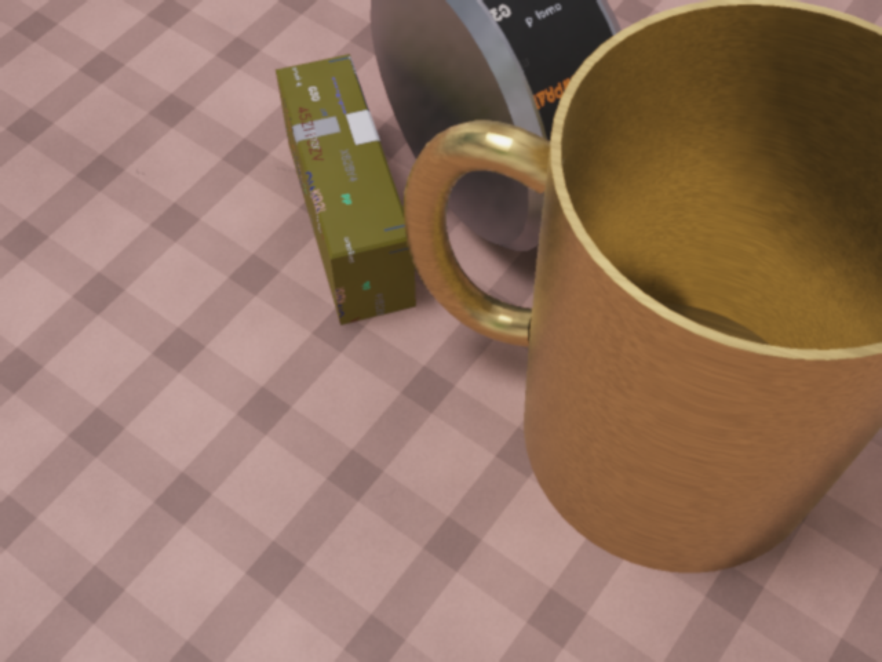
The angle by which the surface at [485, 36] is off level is 48 degrees.
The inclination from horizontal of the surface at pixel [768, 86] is 90 degrees.
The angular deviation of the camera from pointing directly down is 31 degrees.
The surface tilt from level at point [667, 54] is 90 degrees.
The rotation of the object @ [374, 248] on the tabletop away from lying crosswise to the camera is 74 degrees.
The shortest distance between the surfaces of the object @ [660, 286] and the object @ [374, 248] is 0.012 metres.
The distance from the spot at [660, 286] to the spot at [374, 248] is 0.080 metres.
